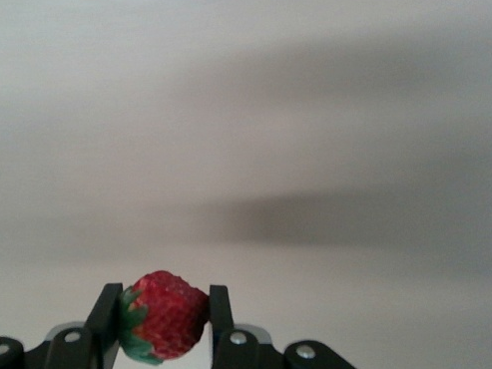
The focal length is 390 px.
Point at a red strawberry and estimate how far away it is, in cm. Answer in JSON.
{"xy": [163, 311], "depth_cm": 13.3}
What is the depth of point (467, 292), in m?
0.240
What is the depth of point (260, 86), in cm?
21.5
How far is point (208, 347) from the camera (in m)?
0.286
